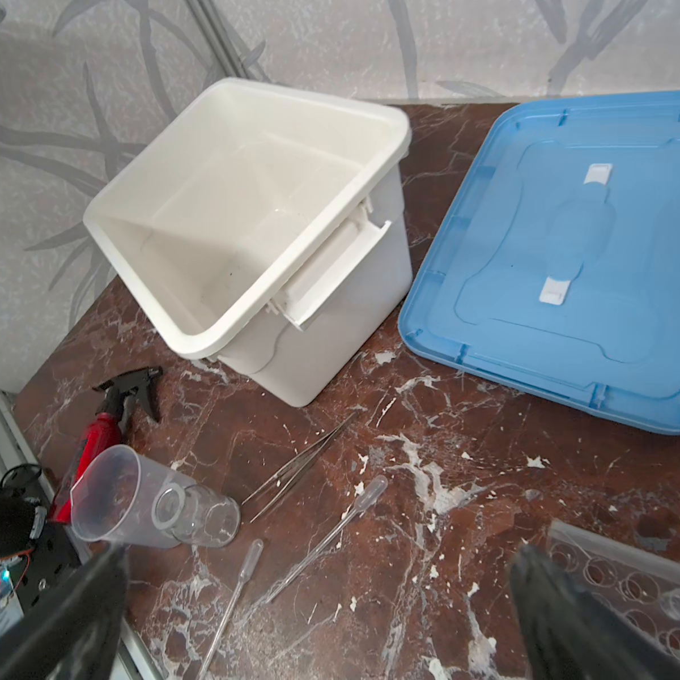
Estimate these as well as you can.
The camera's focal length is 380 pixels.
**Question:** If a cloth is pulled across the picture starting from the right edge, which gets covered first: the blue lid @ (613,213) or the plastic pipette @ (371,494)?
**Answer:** the blue lid

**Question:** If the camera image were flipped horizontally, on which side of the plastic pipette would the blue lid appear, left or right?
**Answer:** left

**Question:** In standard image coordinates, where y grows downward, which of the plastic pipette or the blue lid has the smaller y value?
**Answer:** the blue lid

